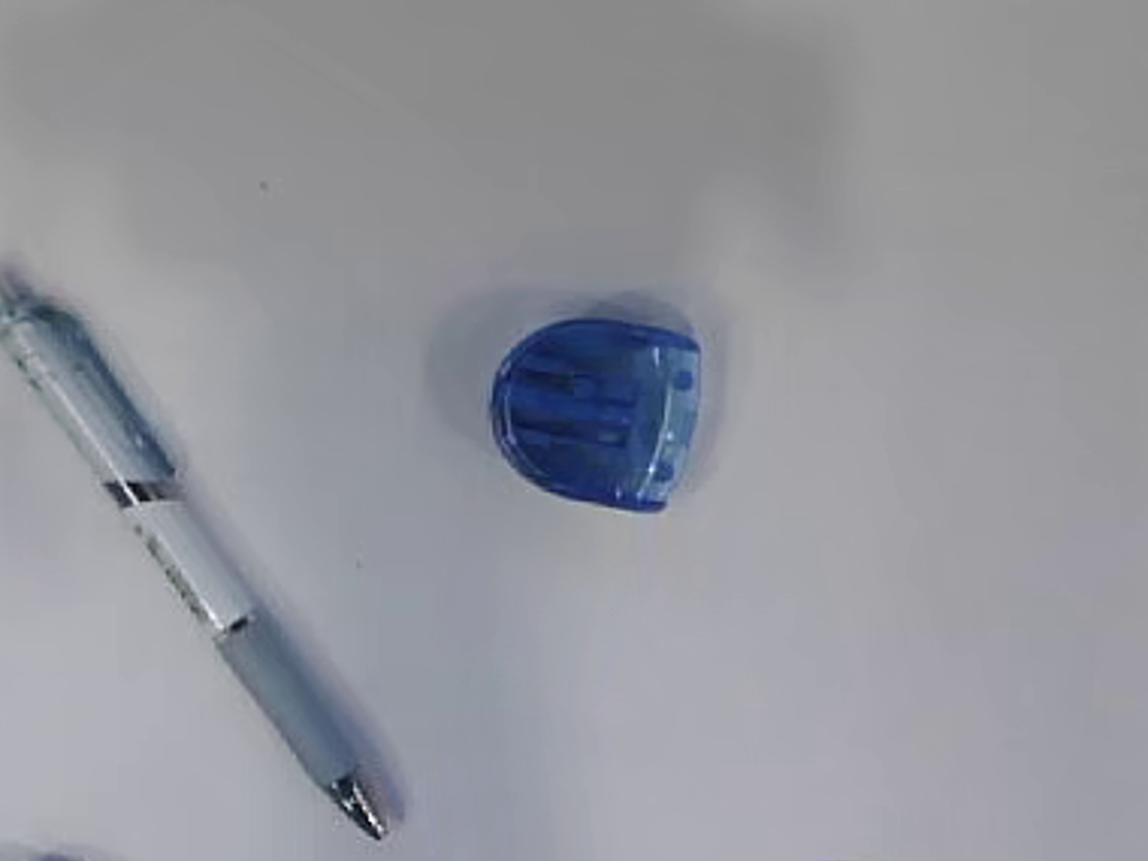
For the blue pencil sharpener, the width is 0.041 m.
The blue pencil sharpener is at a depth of 0.295 m.
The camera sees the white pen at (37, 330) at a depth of 0.314 m.
